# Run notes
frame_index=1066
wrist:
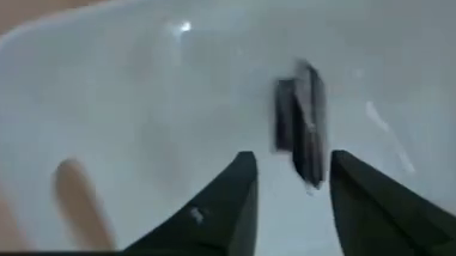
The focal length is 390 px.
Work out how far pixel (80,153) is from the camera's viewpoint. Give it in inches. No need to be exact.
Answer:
About 8 inches
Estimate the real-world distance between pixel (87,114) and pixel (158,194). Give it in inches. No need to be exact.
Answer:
About 2 inches
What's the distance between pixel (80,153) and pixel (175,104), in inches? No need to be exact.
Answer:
About 2 inches
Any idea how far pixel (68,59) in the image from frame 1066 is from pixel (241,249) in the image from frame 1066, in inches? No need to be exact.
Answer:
About 6 inches
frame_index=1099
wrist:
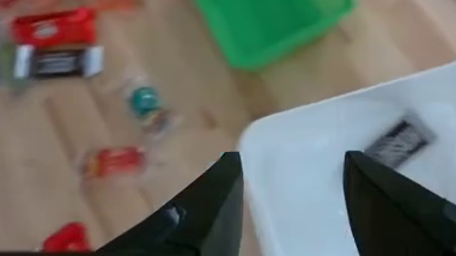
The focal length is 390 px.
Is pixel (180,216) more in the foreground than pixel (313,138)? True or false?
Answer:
True
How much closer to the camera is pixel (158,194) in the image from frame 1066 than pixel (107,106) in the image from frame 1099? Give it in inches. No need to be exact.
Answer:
7 inches
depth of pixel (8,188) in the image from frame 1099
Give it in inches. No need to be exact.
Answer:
About 15 inches
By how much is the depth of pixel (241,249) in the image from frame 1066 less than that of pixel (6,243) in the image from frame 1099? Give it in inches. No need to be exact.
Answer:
11 inches
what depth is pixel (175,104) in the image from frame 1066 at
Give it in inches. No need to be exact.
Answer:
About 7 inches
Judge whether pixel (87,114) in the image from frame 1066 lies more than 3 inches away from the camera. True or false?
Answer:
True
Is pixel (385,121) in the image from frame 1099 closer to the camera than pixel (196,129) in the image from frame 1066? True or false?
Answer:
False
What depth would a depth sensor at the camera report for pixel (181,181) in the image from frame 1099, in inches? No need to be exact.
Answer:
About 14 inches
